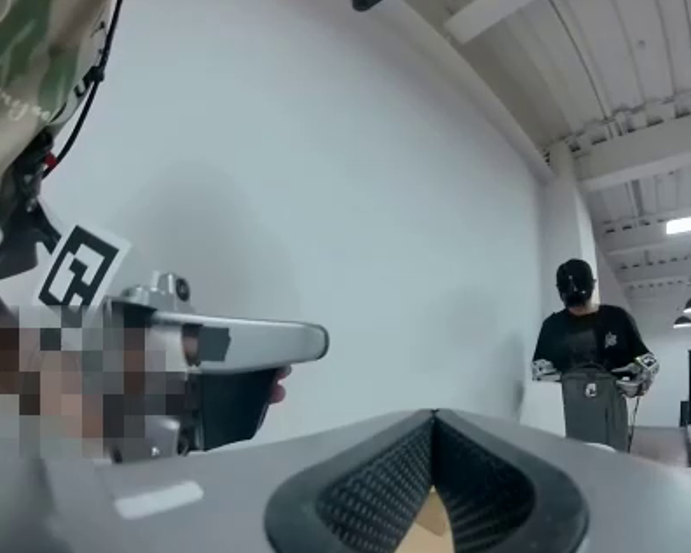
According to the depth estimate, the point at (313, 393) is 60.8cm from the camera.
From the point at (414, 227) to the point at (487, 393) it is 75.6cm.
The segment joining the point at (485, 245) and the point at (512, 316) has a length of 39.8cm.
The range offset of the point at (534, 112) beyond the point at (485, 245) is 38.9cm.
